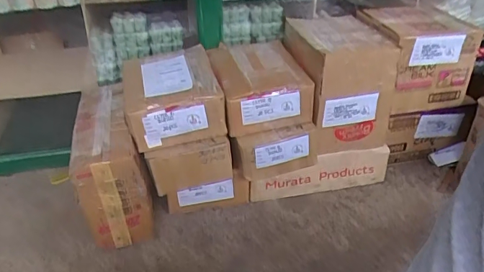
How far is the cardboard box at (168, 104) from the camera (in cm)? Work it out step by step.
Endpoints: (124, 111), (222, 90)
Physical size ≈ 30.1 cm
Size in the image = √((222 - 124)² + (111 - 90)²) = 100 px
Focal length ≈ 440 px
Depth = focal length · physical size / size in the image = 440 · 30.1 / 100 = 132.4 cm
